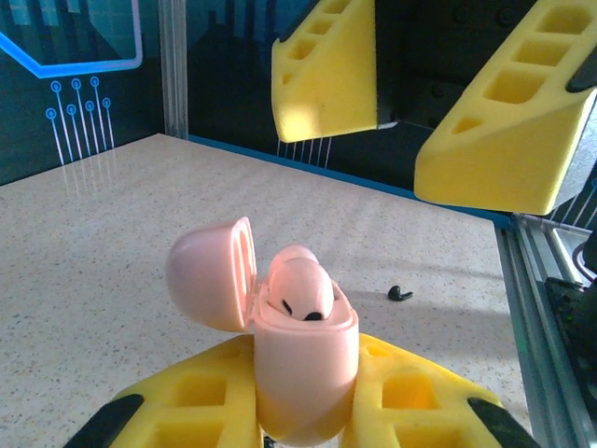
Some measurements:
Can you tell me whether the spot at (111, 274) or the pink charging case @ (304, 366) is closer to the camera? The pink charging case @ (304, 366).
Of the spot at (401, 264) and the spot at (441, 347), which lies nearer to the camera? The spot at (441, 347).
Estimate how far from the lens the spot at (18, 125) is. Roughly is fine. 53 cm.
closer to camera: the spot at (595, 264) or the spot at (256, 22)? The spot at (595, 264).
